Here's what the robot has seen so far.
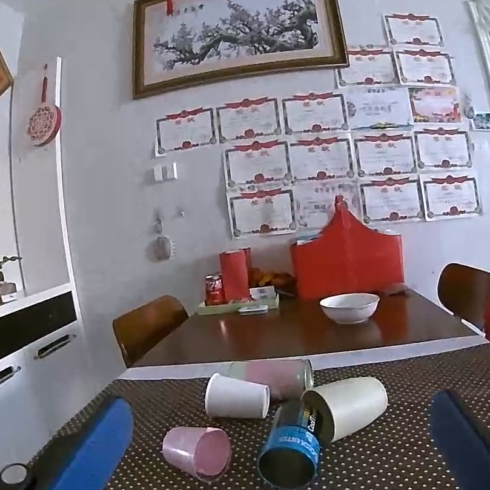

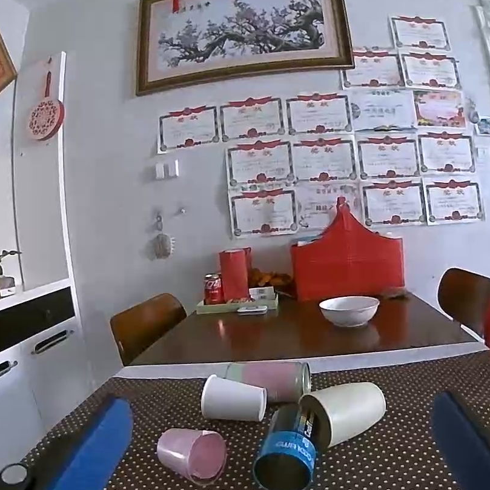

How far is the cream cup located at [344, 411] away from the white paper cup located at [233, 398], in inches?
The distance is about 7 inches.
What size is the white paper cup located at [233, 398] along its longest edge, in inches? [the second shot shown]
That's around 4 inches.
